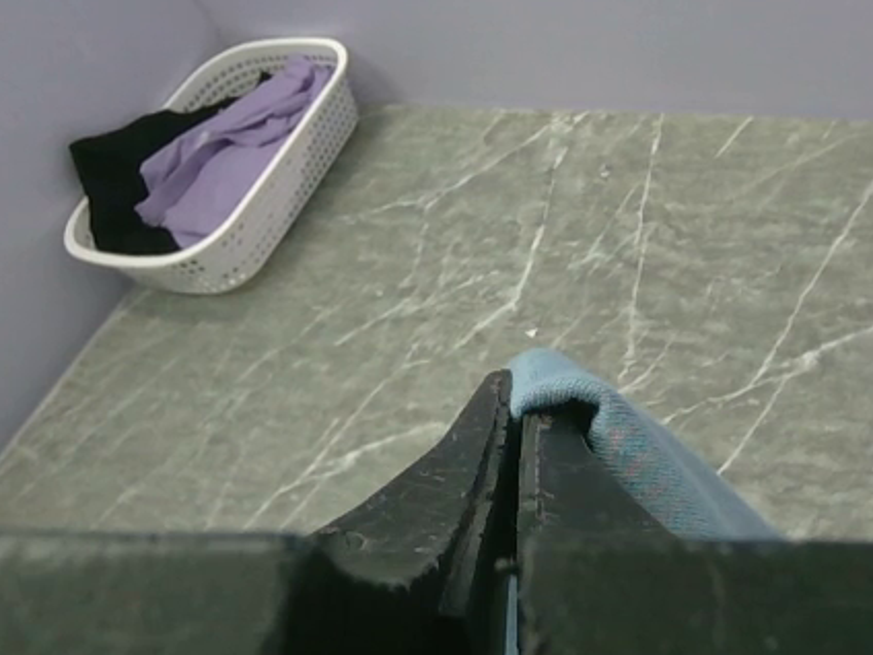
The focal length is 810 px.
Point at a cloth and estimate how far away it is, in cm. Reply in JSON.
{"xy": [198, 180], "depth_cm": 93.9}
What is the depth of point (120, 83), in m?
0.929
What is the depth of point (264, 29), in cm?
99.5
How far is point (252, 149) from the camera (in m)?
0.939
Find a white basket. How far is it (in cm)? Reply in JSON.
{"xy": [231, 254], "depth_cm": 81.3}
